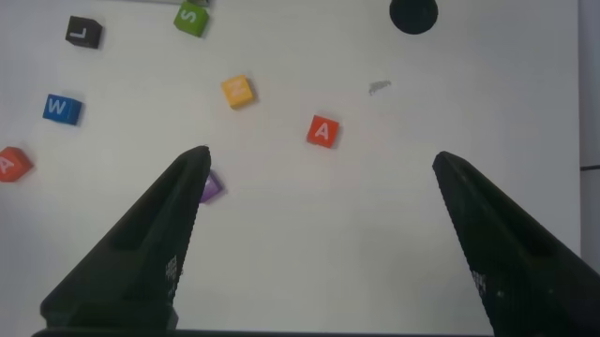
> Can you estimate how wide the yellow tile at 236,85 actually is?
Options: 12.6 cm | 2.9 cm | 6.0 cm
2.9 cm
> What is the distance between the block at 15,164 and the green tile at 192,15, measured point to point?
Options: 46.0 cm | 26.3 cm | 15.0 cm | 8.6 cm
26.3 cm
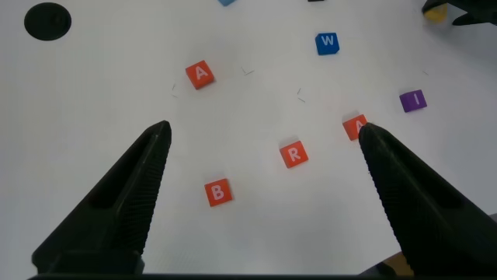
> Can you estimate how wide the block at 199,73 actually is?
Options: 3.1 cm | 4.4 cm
3.1 cm
